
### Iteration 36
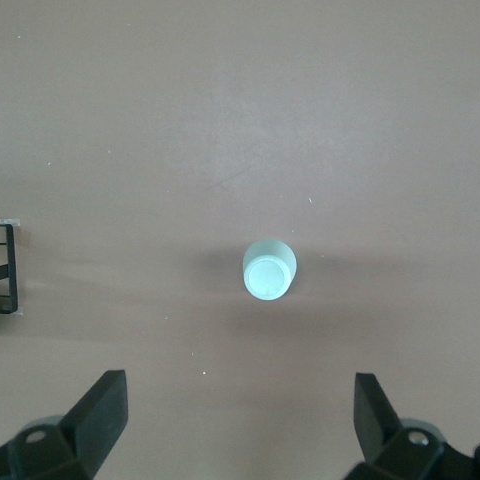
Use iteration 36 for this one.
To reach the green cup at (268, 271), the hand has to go right.
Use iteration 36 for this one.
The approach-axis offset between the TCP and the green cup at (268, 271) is 0.305 m.

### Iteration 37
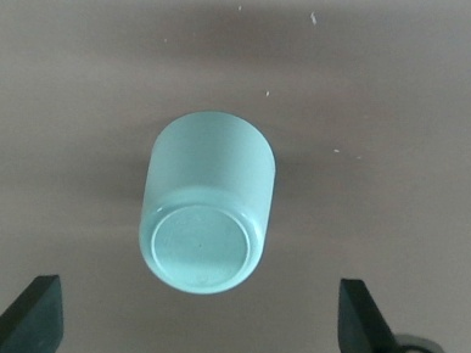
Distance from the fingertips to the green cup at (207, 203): 0.046 m.

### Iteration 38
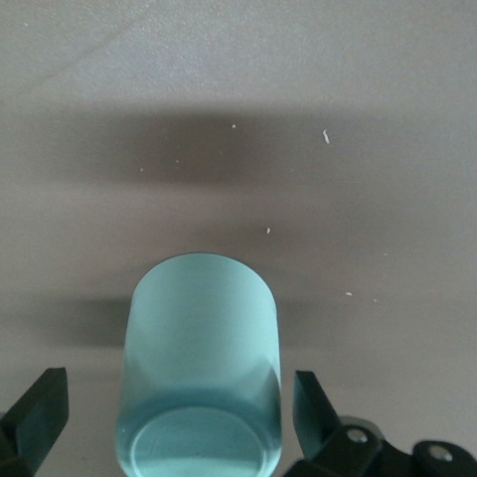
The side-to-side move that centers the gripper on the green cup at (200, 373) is 0.007 m right.

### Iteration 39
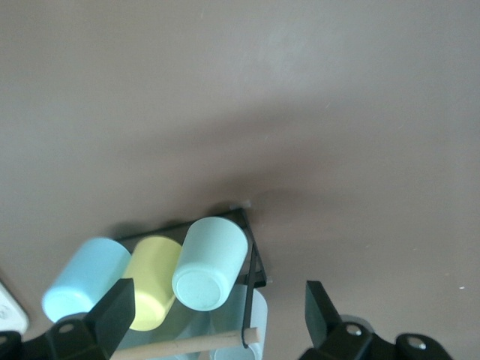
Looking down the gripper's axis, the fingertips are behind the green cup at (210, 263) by 0.113 m.
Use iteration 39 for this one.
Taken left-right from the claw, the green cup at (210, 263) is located 0.019 m left.
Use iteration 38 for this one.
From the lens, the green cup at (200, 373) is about 0.123 m away.
